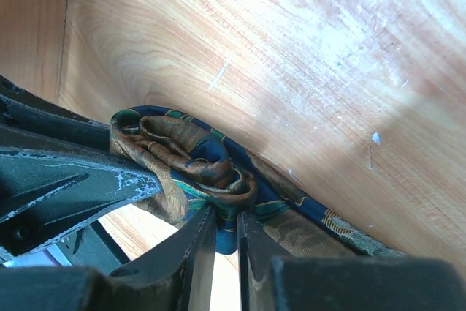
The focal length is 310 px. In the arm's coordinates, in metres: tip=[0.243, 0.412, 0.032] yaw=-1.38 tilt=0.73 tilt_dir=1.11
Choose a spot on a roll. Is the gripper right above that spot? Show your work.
Roll: pixel (188, 156)
Where the gripper would land: (246, 196)
Offset right in the image ≈ -0.021 m
Offset up in the image ≈ 0.023 m
Image right, in the arm's axes = (cos(yaw), sin(yaw)) = (cos(-1.38), sin(-1.38)) = (0.190, -0.982)
Image up, in the arm's axes = (-sin(yaw), cos(yaw)) = (0.982, 0.190)
Move = offset right × image right + offset up × image up = -0.021 × (0.190, -0.982) + 0.023 × (0.982, 0.190) = (0.019, 0.025) m
Goal = tip + move = (0.243, 0.412) + (0.019, 0.025) = (0.262, 0.437) m
Distance to move = √(0.019² + 0.025²) = 0.031 m
Lined up (within 0.02 m)? 0.031 ≥ 0.02, so no
